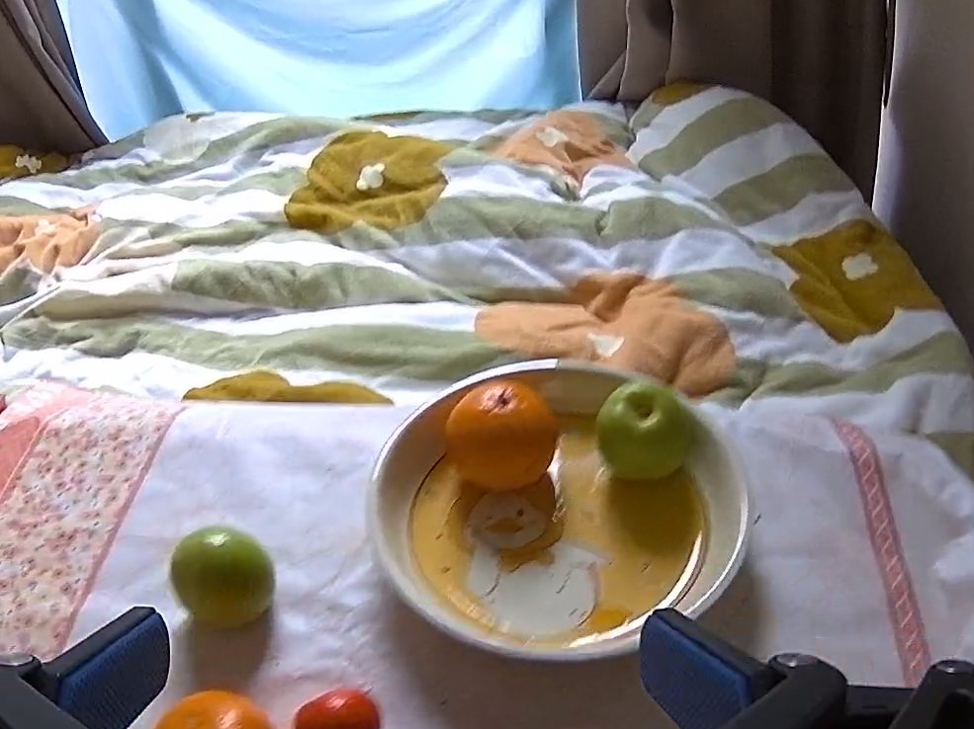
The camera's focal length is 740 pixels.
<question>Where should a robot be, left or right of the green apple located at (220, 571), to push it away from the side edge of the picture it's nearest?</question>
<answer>Left.</answer>
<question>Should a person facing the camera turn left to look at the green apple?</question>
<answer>No.</answer>
